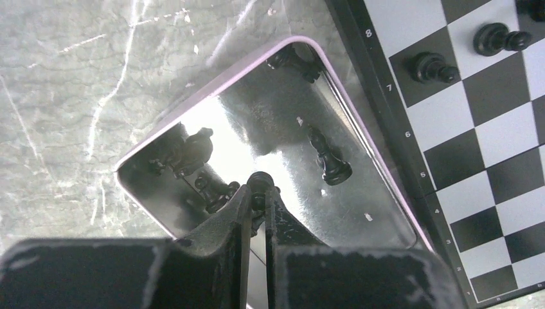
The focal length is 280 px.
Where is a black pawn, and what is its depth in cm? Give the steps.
Pixel: (494, 40)
Opposite edges: (499, 23), (503, 48)
Apparent span = sqrt((503 - 499)**2 + (48 - 23)**2) = 25 px
True span ~ 1.3 cm
Depth = focal length * true span / apparent span = 280 * 1.3 / 25 = 14.6 cm
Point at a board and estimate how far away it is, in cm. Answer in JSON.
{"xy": [462, 127], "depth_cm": 16.3}
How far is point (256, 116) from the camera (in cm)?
17.2
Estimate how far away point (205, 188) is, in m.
0.187
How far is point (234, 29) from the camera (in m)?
0.153
